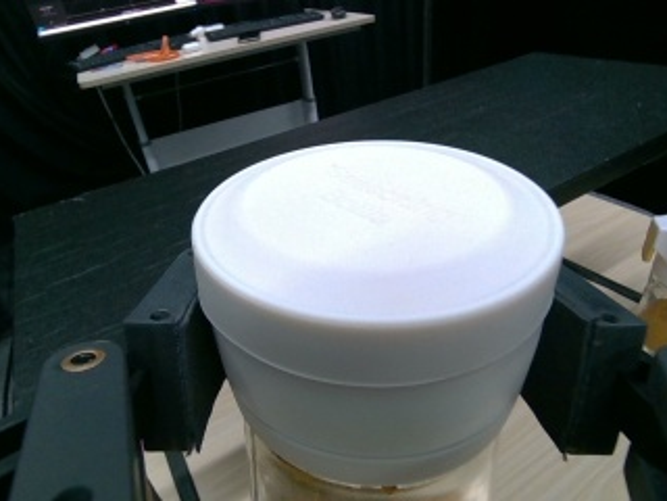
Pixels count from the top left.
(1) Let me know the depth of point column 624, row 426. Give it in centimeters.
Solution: Estimated at 7.2cm.
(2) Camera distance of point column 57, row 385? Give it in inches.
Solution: Somewhere near 2.4in.
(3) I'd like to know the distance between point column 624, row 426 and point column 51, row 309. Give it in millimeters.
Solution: Roughly 205mm.
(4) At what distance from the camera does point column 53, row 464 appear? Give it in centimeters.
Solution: 4.9cm or so.
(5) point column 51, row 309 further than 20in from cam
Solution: Nope.
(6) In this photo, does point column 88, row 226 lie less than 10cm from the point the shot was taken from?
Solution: Nope.
